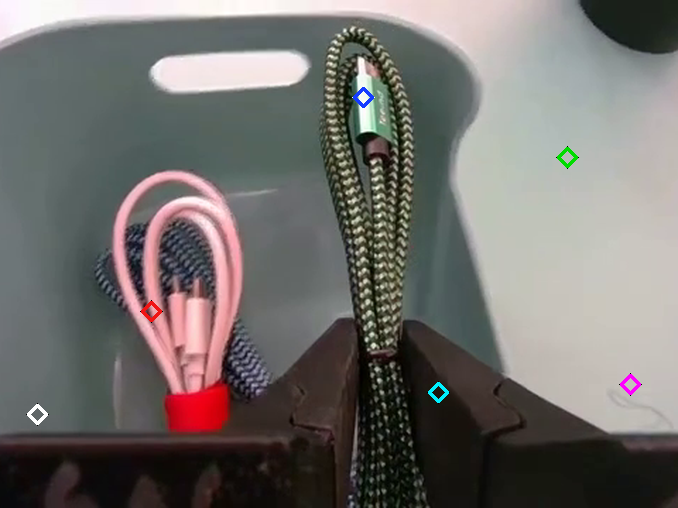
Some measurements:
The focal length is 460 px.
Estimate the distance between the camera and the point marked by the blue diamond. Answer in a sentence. The point marked by the blue diamond sits about 10.9 centimeters away.
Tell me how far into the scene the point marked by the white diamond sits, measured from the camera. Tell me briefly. About 13.0 centimeters.
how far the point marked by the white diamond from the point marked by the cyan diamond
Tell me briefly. Somewhere around 11.9 centimeters.
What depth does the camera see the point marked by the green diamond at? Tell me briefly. About 25.9 centimeters from the camera.
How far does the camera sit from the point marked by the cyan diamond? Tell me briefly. Somewhere near 7.7 centimeters.
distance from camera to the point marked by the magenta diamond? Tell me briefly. That's 22.3 centimeters.
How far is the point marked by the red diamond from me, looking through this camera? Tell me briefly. Maybe 15.4 centimeters.
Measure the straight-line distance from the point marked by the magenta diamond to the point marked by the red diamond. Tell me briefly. About 22.3 centimeters.
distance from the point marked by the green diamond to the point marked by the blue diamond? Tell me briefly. They're about 19.5 centimeters apart.
